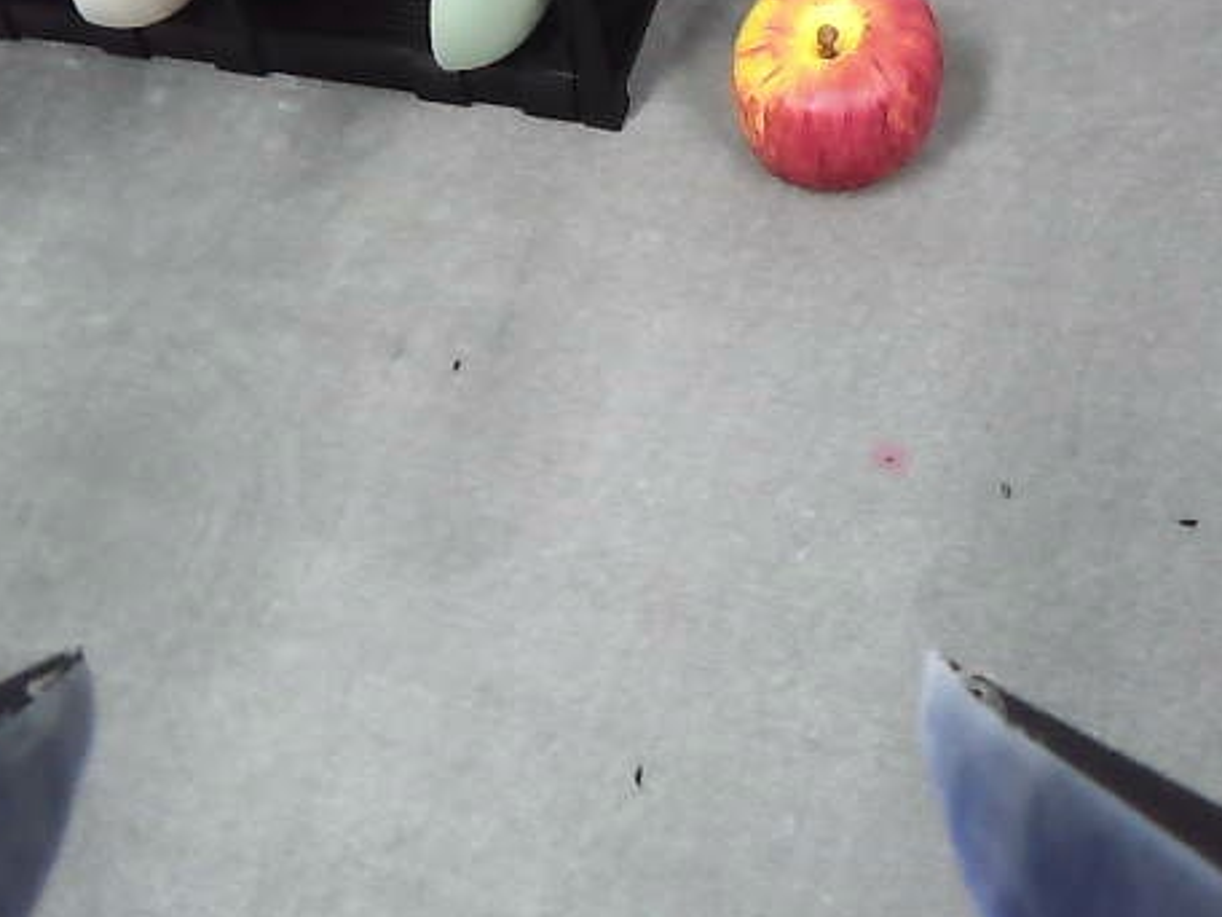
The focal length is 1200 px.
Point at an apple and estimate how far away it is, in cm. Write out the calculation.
Pixel: (840, 52)
Endpoints: (732, 76), (941, 76)
Span in the image = 941 - 732 = 209 px
Actual span ≈ 6.8 cm
Depth = focal length × actual span / span in the image = 1200 × 6.8 / 209 = 39.0 cm
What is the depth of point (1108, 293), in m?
0.408
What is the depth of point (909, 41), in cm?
39.3
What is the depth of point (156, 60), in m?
0.548
